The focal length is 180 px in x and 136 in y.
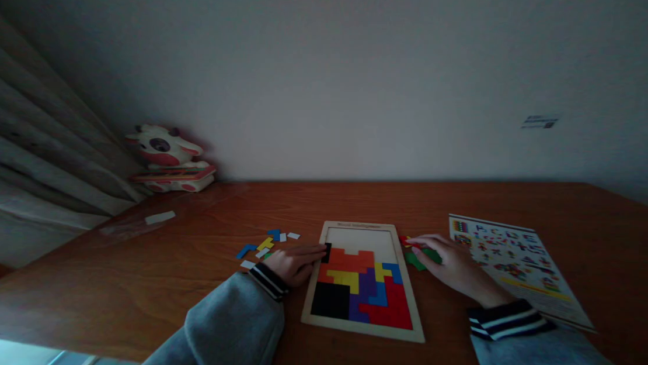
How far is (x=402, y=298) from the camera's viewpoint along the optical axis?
0.291 m

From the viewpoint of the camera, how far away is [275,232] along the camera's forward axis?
1.485ft

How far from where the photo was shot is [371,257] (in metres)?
0.366

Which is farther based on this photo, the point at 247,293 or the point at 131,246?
the point at 131,246

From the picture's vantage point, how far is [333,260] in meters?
0.365

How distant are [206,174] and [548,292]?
0.934 metres

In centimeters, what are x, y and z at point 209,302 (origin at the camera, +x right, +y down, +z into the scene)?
(-16.9, 23.4, 25.3)

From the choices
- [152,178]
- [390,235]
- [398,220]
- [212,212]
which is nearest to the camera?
[390,235]

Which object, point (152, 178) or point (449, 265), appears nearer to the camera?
point (449, 265)

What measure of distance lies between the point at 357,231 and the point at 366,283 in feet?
0.475

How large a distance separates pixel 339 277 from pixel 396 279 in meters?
0.103

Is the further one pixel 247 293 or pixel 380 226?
pixel 380 226

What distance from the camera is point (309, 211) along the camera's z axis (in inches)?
20.72

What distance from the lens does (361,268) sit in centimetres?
34.4

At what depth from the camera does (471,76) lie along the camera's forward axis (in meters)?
1.255

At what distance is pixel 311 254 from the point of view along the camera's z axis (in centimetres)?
34.9

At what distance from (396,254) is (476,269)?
0.419 feet

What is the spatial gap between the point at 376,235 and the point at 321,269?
0.164 m

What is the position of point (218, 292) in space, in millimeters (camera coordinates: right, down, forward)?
(-163, 224, 265)

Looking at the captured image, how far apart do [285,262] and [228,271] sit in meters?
0.154

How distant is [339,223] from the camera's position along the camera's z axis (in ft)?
1.537

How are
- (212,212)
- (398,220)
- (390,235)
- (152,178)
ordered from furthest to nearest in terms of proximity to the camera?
(152,178)
(212,212)
(398,220)
(390,235)

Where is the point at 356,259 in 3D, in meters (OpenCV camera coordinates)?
(0.066, 0.209, 0.366)
